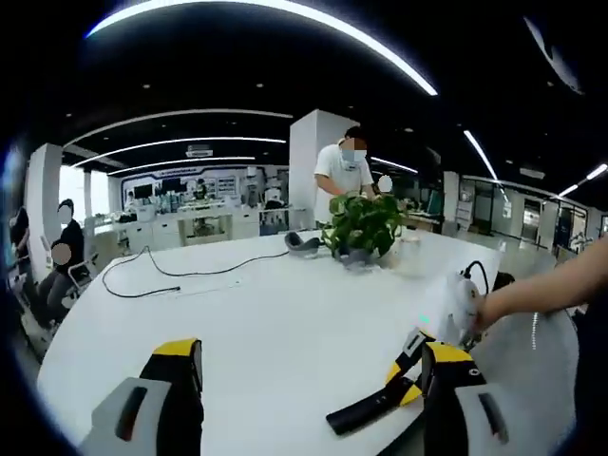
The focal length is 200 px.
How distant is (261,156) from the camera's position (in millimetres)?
5496

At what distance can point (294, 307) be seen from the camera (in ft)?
1.62

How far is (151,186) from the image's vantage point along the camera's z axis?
3.69 metres

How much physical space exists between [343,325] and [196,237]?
14.270 feet

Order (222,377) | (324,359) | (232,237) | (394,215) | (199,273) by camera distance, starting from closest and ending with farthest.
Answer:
(222,377), (324,359), (199,273), (394,215), (232,237)

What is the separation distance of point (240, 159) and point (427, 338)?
6124 millimetres

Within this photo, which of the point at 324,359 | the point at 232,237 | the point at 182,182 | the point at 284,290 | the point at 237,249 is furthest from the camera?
the point at 182,182

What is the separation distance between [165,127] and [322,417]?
4.71 metres

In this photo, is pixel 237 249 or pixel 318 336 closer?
pixel 318 336

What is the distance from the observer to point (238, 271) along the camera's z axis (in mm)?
696

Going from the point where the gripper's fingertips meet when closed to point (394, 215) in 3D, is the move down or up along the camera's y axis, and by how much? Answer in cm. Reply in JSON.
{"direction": "up", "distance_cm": 18.9}

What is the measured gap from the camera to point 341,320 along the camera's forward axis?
444 millimetres

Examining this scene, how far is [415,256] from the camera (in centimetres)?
64.8

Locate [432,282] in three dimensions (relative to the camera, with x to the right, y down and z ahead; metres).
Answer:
(0.422, 0.130, 0.625)

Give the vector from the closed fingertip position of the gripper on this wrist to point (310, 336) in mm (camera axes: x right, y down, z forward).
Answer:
(-8, 137, 263)

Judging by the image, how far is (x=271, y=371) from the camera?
0.29 meters

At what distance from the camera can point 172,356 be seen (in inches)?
2.71

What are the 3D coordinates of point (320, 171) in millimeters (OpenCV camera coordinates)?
(44, -605, 1545)

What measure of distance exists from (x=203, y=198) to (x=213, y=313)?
5.41 meters

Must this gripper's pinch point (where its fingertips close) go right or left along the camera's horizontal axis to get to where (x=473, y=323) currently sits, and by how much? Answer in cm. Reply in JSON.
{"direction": "right", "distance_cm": 17.4}

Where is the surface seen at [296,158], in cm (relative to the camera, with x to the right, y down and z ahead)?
(-35.1, -169.6, 359.3)

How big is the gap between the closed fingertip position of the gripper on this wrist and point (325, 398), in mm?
216

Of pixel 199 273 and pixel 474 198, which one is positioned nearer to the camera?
pixel 199 273

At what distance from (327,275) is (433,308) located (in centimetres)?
36.8

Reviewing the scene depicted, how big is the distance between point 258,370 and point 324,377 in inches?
4.42

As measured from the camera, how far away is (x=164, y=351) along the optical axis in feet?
0.23

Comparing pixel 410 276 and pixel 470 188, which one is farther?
pixel 470 188
